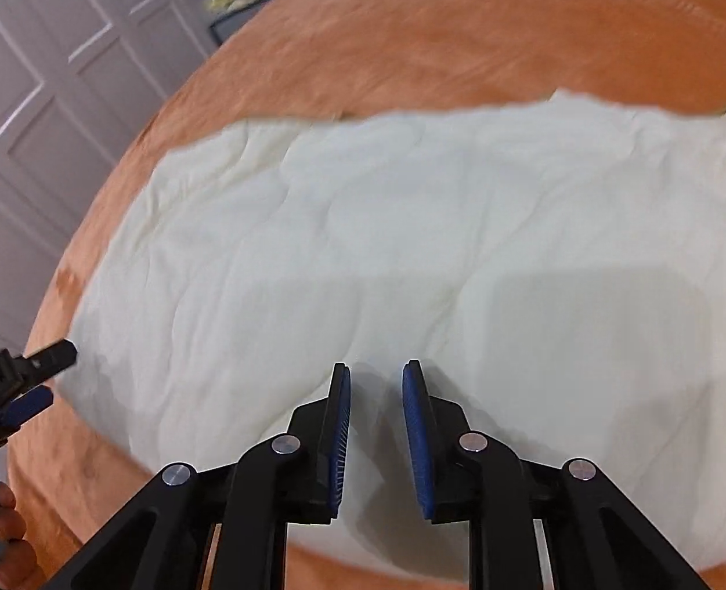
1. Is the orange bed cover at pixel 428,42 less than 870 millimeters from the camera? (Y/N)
Y
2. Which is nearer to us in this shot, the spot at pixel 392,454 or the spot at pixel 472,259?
spot at pixel 392,454
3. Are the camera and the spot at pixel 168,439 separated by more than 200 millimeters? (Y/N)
N
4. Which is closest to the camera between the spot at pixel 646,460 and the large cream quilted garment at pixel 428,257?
spot at pixel 646,460
